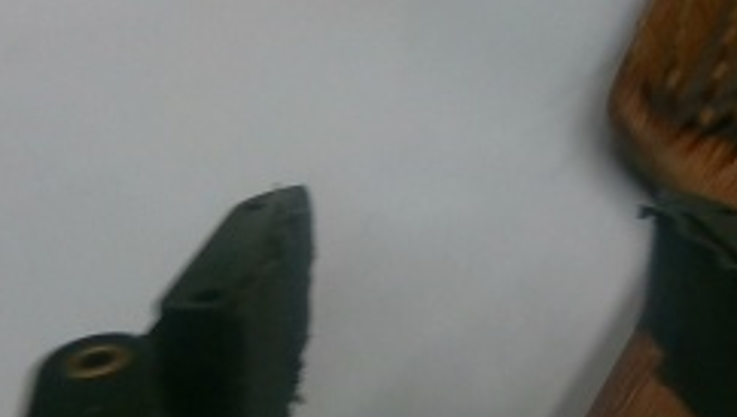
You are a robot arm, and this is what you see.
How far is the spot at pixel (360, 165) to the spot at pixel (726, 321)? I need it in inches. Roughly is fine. 5 inches
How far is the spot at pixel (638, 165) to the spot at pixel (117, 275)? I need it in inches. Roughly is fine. 5 inches
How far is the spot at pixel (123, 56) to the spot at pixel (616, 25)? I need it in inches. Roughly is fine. 6 inches
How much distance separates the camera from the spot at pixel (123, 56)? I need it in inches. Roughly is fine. 8 inches
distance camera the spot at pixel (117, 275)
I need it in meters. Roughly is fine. 0.17 meters
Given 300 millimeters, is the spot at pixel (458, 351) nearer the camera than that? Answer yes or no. Yes
